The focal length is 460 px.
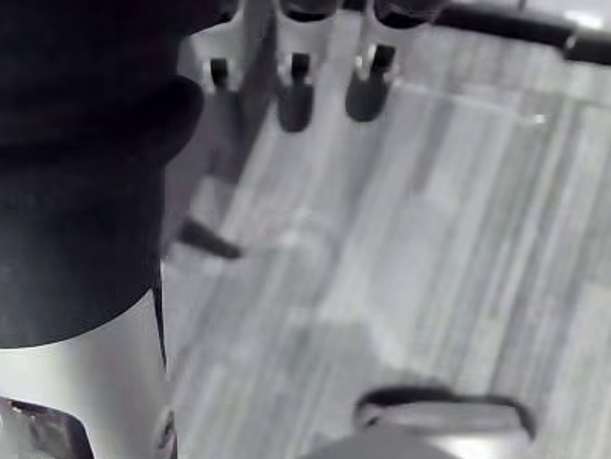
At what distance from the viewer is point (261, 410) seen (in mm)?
583

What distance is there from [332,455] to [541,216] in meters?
0.445

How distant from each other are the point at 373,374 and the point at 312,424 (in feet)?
0.311

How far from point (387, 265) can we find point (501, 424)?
0.215 meters

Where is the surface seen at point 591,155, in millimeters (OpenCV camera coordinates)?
(356, -93, 572)

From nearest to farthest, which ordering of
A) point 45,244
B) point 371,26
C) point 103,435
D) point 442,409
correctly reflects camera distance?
point 45,244
point 103,435
point 371,26
point 442,409

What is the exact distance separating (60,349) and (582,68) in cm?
70.1

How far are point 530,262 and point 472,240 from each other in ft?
0.227

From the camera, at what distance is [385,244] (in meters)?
0.600

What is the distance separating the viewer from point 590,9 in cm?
60.1

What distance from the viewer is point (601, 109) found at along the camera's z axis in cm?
58.0

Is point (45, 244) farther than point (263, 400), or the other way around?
point (263, 400)

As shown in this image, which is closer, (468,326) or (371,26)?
(371,26)

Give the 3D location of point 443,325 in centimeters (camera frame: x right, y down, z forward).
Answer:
(16.6, 11.3, 56.3)

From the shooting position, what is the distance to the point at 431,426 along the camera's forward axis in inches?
21.28

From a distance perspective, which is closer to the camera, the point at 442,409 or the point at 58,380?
the point at 58,380

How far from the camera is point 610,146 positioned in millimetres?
570

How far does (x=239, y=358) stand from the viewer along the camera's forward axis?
602mm

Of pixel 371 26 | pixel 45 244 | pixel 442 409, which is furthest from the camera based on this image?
pixel 442 409

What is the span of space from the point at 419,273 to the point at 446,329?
0.241 ft

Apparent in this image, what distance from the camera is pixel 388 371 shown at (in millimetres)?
564

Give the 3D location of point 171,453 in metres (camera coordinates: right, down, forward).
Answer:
(-0.027, 0.045, 0.096)

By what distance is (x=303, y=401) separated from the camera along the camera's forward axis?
0.576 metres
